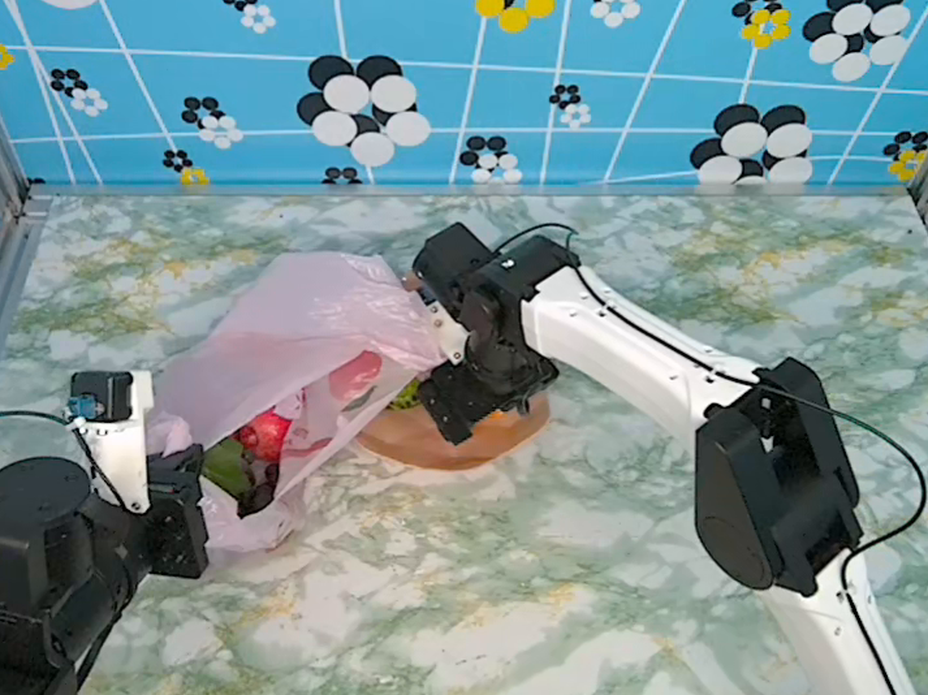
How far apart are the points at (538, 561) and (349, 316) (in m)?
0.30
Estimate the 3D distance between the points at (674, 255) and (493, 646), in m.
0.52
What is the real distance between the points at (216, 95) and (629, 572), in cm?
71.5
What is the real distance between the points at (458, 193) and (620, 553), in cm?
52.6
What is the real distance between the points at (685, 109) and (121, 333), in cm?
72.9
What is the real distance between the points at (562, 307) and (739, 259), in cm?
54.1
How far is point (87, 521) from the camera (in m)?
0.53
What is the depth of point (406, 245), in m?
1.18
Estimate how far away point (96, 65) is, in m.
1.13
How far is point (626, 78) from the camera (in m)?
1.14
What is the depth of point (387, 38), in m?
1.11
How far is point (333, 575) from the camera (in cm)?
91.3
